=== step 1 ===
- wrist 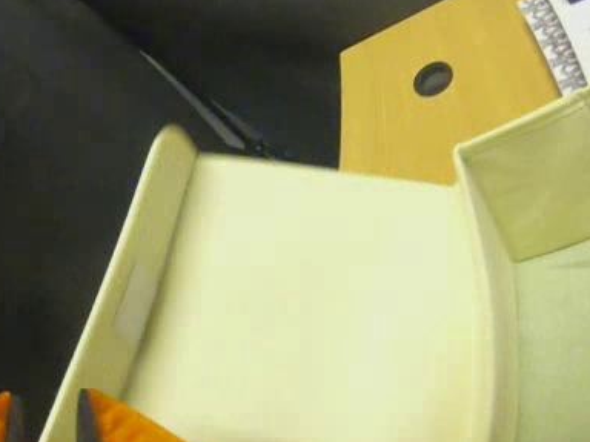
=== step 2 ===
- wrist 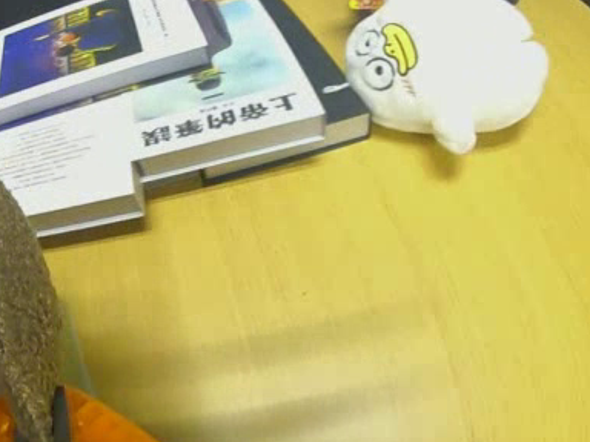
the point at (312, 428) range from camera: 351 mm
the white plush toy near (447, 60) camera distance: 402 mm
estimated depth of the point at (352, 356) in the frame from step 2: 377 mm
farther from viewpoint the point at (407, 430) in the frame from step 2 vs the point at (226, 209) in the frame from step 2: the point at (226, 209) in the frame from step 2
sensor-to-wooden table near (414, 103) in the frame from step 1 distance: 637 mm
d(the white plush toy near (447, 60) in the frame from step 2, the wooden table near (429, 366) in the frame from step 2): 269 mm
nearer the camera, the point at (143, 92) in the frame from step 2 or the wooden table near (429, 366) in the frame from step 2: the wooden table near (429, 366) in the frame from step 2
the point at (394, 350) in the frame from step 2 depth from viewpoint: 378 mm
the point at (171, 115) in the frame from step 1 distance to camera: 834 mm
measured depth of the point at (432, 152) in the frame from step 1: 587 mm
